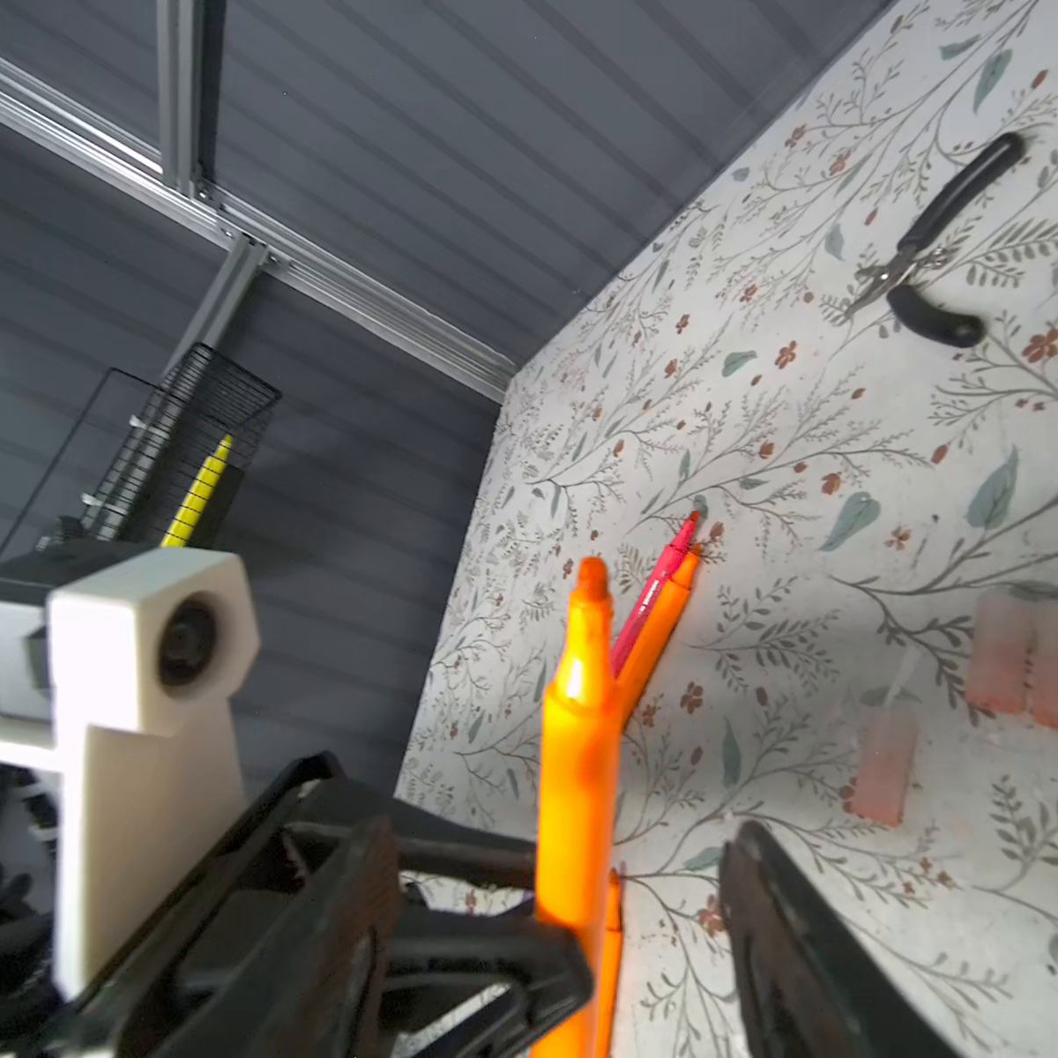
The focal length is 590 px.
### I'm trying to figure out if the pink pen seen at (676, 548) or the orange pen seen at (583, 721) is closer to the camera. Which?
the orange pen

